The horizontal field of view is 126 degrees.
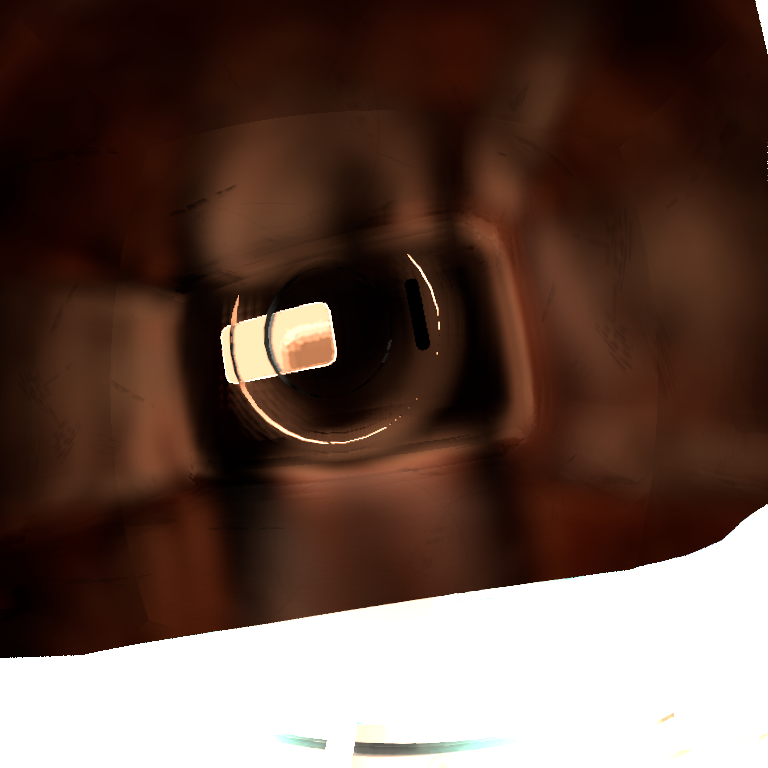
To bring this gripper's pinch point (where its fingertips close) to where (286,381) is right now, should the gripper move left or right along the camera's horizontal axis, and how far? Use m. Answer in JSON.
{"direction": "left", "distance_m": 0.024}

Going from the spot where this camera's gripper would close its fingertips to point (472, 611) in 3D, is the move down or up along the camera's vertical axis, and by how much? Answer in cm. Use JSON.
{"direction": "down", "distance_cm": 3.0}

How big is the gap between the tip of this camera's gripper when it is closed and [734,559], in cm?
163.9

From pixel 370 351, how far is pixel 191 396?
39 mm

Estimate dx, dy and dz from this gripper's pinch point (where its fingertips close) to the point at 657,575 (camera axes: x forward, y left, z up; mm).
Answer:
(866, -1189, -827)

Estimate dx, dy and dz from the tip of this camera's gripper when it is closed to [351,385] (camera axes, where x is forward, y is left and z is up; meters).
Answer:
(-0.096, 0.012, 0.010)

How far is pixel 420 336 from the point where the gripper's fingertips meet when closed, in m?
0.100

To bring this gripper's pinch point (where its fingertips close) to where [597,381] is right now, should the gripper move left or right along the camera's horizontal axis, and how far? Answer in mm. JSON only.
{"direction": "right", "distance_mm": 16}

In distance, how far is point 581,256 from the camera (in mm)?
29

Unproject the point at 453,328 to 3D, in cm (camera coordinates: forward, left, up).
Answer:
(6.1, -1.2, 1.0)

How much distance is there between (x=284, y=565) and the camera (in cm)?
2.4

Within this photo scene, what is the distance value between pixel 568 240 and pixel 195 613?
44 mm

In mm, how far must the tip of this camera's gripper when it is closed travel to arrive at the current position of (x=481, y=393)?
100

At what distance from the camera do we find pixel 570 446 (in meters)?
0.035

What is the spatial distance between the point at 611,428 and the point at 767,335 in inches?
0.77

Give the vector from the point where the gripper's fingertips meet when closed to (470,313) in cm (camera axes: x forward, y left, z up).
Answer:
(-9.9, -1.0, 2.2)

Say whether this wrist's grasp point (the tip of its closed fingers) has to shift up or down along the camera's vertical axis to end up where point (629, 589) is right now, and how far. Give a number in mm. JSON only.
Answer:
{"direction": "down", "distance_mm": 27}

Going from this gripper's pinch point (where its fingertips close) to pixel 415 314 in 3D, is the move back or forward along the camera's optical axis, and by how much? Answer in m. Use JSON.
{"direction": "back", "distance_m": 0.098}

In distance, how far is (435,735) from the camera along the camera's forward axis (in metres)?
0.031

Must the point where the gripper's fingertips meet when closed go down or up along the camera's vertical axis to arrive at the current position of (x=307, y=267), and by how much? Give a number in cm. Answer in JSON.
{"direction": "up", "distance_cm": 3.1}
